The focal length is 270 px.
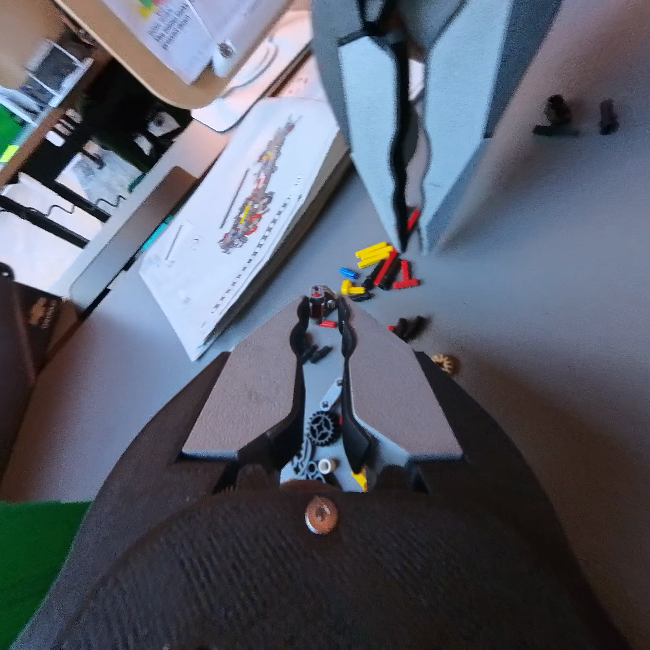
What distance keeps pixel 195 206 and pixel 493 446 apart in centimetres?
37.6

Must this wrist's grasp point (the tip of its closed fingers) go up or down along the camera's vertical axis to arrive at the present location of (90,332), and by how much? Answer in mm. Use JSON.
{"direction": "down", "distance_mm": 25}

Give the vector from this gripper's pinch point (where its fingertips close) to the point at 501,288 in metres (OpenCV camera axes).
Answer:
(0.101, -0.006, 0.004)

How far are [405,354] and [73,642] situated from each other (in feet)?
0.296

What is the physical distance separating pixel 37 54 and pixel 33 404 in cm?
138.9

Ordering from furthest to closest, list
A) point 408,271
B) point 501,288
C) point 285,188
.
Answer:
1. point 285,188
2. point 408,271
3. point 501,288

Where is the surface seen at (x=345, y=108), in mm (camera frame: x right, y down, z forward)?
(10, -105, 132)

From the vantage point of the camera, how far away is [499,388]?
0.458 ft

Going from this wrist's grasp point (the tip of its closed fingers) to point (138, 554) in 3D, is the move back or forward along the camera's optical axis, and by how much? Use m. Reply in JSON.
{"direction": "back", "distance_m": 0.107}

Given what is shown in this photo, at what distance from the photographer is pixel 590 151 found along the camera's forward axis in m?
0.162

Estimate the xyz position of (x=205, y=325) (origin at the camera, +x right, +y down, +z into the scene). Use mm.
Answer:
(-105, 1, 239)

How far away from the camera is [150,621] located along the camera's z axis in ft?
0.127

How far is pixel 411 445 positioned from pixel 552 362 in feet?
0.375

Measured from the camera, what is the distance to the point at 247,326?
23.2 centimetres

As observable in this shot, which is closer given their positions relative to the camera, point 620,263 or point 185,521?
point 185,521

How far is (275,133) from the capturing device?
0.287m

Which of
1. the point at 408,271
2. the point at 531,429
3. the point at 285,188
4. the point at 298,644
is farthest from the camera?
the point at 285,188

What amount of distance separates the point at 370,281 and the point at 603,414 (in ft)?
0.439

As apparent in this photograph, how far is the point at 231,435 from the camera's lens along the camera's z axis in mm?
68

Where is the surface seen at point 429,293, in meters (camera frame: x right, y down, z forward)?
(0.067, -0.020, 0.174)

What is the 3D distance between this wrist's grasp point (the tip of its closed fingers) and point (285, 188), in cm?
14.2

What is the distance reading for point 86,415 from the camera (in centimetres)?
28.5

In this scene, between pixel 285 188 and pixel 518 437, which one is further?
pixel 285 188

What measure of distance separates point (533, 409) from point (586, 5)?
299mm

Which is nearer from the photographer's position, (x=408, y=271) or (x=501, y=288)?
(x=501, y=288)

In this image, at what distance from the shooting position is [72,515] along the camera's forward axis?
0.566 ft

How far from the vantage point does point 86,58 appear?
1.048 meters
